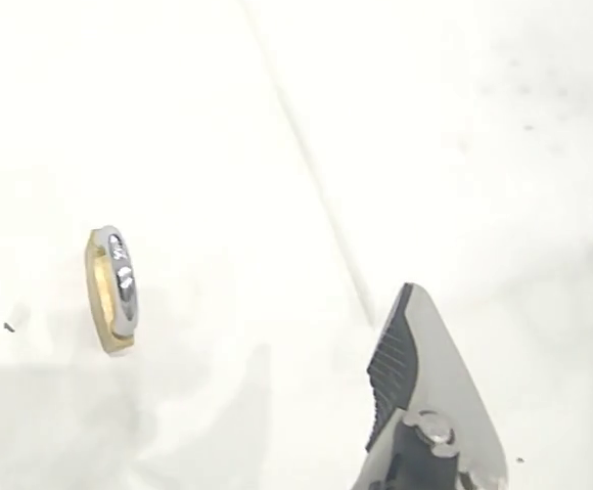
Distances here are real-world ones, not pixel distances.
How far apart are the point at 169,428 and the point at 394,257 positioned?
0.141m

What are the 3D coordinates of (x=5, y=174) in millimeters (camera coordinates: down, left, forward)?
(-32, 123, 188)

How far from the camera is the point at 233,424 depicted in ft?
0.697

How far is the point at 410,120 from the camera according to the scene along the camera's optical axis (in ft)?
0.957

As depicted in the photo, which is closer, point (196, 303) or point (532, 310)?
point (196, 303)

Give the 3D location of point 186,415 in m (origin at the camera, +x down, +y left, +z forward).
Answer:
(0.073, 0.045, 0.203)

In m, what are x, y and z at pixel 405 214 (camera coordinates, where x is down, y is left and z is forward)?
(-0.016, -0.054, 0.277)

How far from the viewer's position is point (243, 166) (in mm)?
241

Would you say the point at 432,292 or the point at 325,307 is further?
the point at 432,292

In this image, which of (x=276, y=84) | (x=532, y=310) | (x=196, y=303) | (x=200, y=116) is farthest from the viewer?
(x=532, y=310)

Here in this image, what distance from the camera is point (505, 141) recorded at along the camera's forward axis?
319mm

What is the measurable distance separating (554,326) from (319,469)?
16.1 centimetres

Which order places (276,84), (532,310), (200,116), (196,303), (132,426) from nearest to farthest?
1. (132,426)
2. (196,303)
3. (200,116)
4. (276,84)
5. (532,310)

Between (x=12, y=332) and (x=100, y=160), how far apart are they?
0.086 meters

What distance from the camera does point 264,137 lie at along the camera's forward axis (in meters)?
0.249

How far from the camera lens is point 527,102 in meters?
0.334

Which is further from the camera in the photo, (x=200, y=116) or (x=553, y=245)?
(x=553, y=245)

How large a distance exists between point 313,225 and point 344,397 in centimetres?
8.3

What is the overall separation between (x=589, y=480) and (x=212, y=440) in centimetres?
21.6

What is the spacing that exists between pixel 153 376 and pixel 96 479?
48 mm

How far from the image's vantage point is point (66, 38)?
214mm

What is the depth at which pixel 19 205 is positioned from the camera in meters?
0.188

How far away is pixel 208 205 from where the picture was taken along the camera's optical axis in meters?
0.228
